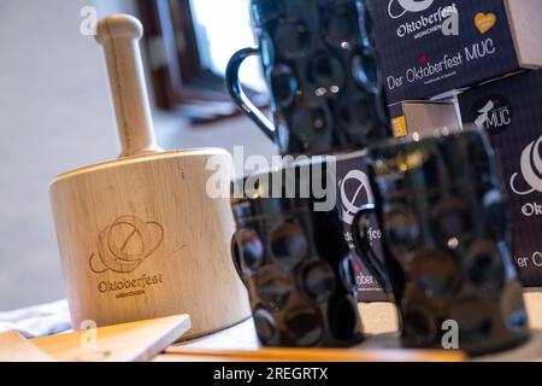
Q: How far is the stacked box at pixel [424, 117] from me, looking through this camera? Use centimetres.
A: 75
Q: How far is the cardboard box at pixel [349, 209] from me, looking through this camera? Use centimetres.
A: 79
Q: How far is the dimpled glass mug at pixel [443, 241] from me, looking through this camera? Use centimetres.
A: 52
Q: The dimpled glass mug at pixel [443, 241] — real length? Use centimetres.
A: 14
Q: Roughly how far is the stacked box at pixel [424, 117] from the cardboard box at pixel [349, 209] in the actual scene? Use centimetres.
A: 11
